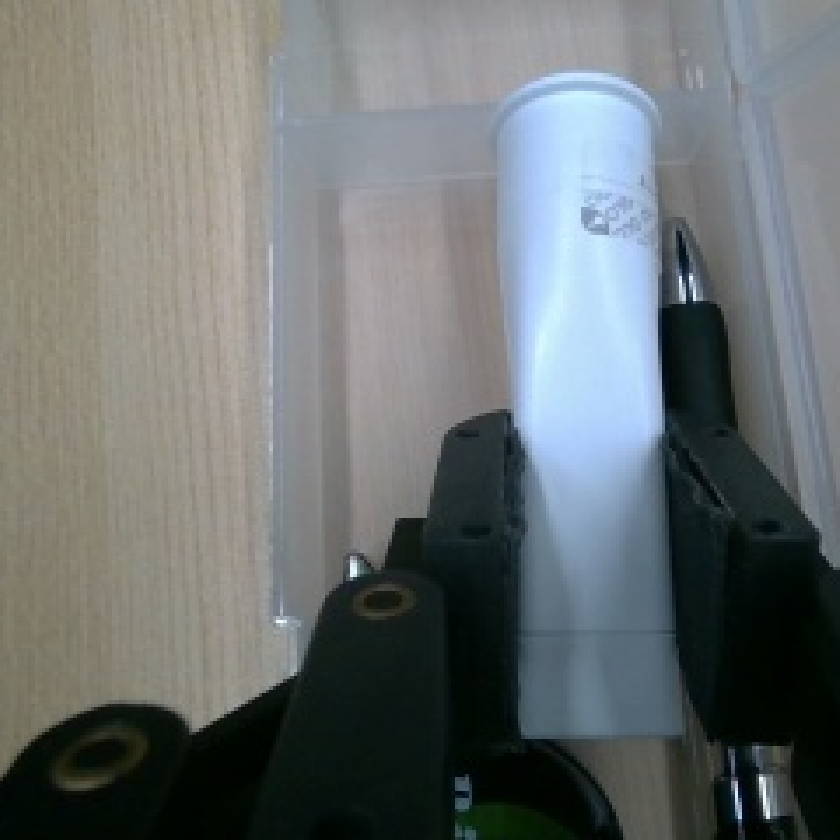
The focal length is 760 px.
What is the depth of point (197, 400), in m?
0.12
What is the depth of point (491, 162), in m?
0.13
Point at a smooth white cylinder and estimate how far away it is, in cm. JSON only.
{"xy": [575, 124], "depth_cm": 8.8}
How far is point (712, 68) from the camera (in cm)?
13.9
